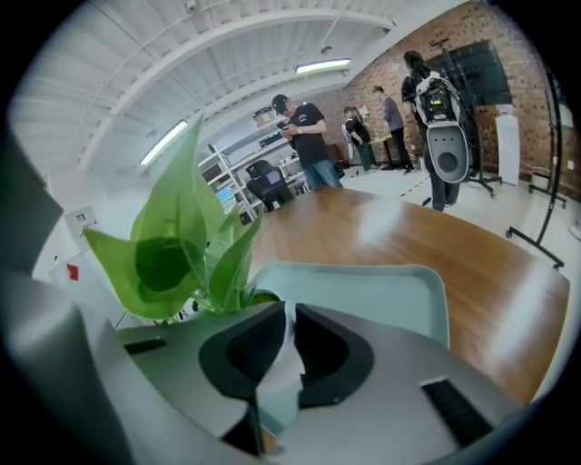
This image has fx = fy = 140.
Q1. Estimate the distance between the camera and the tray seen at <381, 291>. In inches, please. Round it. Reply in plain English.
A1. The depth is 6 inches.

